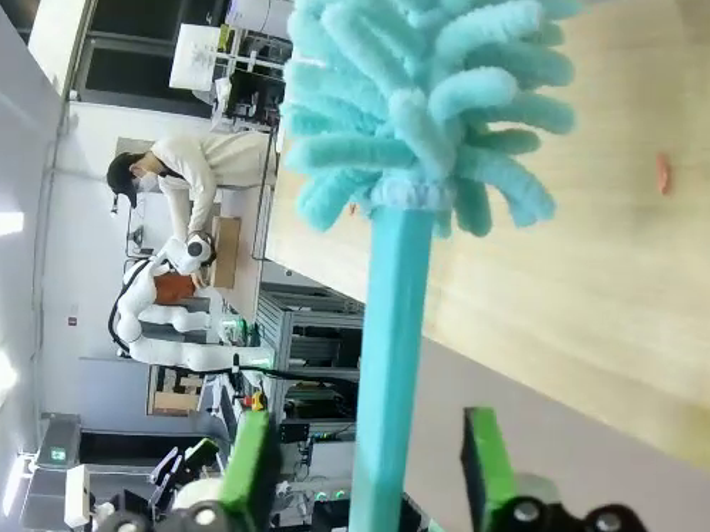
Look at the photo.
- depth of the spot at pixel (17,389): 436 cm.
- the spot at pixel (147,352) observed depth: 236 cm.
- line length the spot at pixel (147,352) to the spot at pixel (17,389): 324 cm.
- closer one (the spot at pixel (212,13), the spot at pixel (251,192)): The spot at pixel (251,192).
